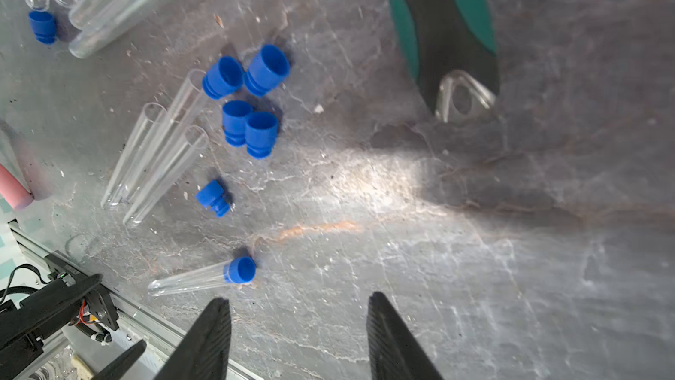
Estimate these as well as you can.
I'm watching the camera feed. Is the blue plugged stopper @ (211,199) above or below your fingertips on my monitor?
above

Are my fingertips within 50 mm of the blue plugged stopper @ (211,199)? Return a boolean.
false

